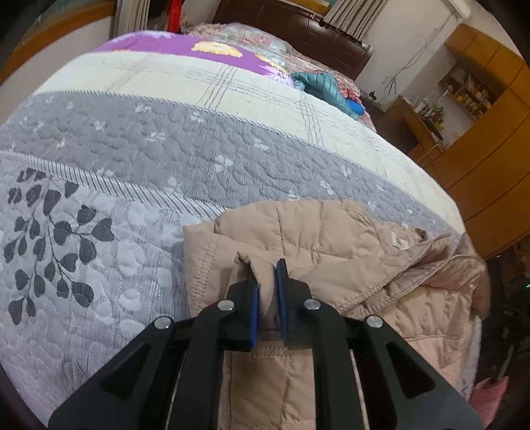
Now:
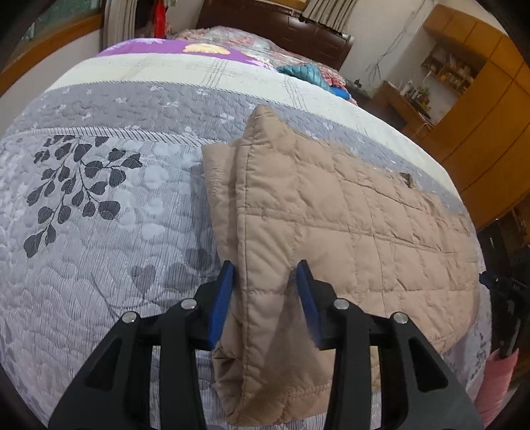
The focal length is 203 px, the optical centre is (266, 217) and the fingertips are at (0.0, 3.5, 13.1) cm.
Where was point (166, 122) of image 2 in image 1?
[146, 167]
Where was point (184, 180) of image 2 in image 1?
[163, 265]
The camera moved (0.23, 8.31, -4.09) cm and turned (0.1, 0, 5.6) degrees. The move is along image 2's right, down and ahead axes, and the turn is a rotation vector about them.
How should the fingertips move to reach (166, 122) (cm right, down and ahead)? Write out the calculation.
Same point in image 1: (146, 167)
Lens distortion: too large to triangulate
Depth ≈ 21.3 cm
Right of the camera ≈ -12.7 cm
Down from the camera ≈ -12.0 cm
Offset = (right, down, depth) - fingertips = (-12.7, -12.0, 21.3) - (0.0, 3.5, 13.1) = (-12.7, -15.5, 8.2) cm
Between the fingers? no
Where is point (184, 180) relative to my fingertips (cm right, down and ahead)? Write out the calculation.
Same point in image 1: (163, 265)
Lens distortion: too large to triangulate
Depth ≈ 18.4 cm
Right of the camera ≈ -8.0 cm
Down from the camera ≈ -3.6 cm
Offset = (right, down, depth) - fingertips = (-8.0, -3.6, 18.4) - (0.0, 3.5, 13.1) = (-8.0, -7.1, 5.3) cm
Between the fingers? no
